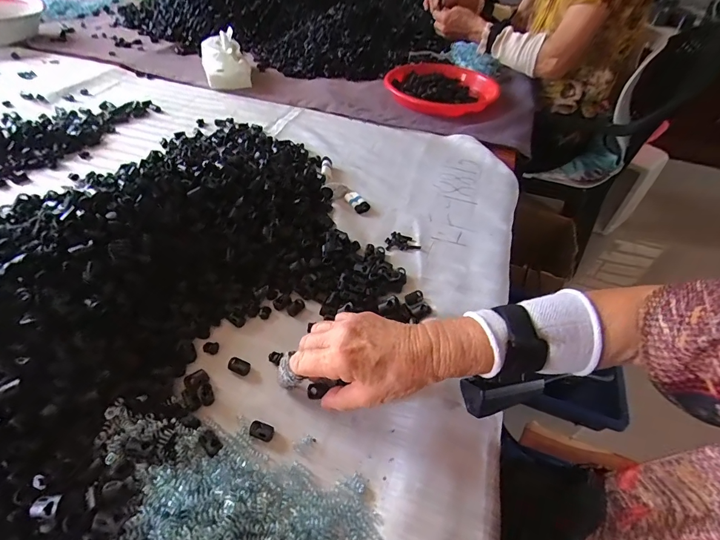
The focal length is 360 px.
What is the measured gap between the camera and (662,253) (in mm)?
1247

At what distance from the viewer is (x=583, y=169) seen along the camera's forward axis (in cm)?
75.9

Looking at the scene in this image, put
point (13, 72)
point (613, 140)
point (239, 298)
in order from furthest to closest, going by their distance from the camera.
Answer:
point (13, 72)
point (613, 140)
point (239, 298)

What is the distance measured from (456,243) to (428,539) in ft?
1.065

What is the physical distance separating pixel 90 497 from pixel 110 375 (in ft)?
0.298

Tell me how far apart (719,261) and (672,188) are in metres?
0.390

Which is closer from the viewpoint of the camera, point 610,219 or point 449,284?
point 449,284

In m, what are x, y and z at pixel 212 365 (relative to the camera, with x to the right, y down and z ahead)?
(-0.144, 0.093, 0.354)

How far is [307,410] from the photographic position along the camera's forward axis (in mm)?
332

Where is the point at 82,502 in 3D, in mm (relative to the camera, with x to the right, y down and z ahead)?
(-180, 151, 236)

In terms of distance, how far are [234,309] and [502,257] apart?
32.8cm

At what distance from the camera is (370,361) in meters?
0.279

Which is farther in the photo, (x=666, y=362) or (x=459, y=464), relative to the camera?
(x=459, y=464)

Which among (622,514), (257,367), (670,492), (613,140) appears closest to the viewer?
(670,492)

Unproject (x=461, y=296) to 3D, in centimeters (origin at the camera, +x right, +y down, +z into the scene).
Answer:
(11.5, 3.1, 41.2)

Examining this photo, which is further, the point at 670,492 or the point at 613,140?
the point at 613,140

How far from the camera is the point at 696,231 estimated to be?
3.878 ft

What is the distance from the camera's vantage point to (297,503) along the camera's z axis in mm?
276

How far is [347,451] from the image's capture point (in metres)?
0.310

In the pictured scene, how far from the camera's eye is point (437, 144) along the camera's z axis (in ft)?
2.055

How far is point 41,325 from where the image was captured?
28.6cm

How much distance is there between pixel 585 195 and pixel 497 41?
0.413m

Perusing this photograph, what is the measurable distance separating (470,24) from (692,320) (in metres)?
0.641
